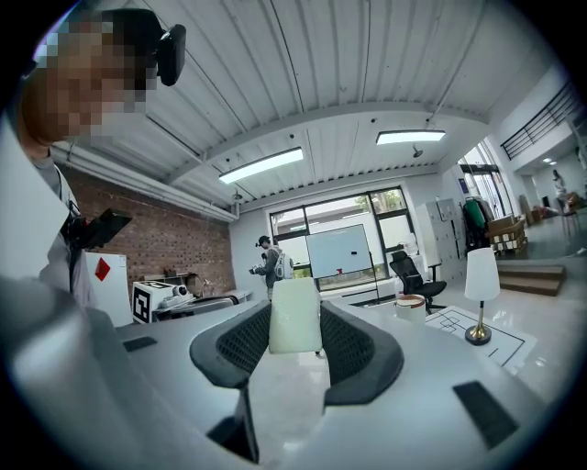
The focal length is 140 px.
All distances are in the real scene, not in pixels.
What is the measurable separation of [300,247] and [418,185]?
3.407 metres

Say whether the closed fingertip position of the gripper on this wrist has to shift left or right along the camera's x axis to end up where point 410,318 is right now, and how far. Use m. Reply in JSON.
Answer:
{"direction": "right", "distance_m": 0.505}

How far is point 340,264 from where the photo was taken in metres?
2.561

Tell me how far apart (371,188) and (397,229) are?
3.895 ft

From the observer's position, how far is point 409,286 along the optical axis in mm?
1781

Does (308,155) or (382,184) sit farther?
(382,184)

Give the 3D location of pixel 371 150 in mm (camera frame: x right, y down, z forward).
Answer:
(1408, -1541, 2107)

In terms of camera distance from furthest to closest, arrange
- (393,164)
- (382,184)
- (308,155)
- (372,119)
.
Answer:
(382,184) → (393,164) → (308,155) → (372,119)

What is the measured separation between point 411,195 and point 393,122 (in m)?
1.996

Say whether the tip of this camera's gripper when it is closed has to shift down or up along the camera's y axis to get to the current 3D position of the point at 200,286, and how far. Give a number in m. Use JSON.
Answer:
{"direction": "down", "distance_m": 0.607}

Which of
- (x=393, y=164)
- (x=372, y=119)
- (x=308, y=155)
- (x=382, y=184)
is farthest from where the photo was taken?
(x=382, y=184)

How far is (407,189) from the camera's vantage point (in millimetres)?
2747

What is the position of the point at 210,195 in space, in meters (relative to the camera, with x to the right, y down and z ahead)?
(-1.826, -0.865, 2.698)

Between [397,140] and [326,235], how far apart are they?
196.4 cm

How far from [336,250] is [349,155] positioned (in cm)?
179.8

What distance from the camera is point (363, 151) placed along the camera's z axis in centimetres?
214.8

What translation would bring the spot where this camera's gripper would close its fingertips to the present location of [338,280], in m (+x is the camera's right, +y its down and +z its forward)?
(1.045, 1.014, 2.972)

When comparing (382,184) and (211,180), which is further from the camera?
(382,184)

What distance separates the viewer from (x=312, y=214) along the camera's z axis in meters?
3.452

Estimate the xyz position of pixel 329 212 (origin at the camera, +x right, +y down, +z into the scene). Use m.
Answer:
(0.876, -0.554, 3.365)

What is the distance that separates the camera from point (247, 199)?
330.8 centimetres

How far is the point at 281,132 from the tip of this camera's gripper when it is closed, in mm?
1773

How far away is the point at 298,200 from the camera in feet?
11.042

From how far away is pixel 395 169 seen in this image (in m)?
2.752

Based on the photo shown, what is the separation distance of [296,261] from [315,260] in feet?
2.748

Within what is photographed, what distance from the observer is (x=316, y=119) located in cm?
126.1

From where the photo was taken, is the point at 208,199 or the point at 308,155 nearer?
the point at 308,155
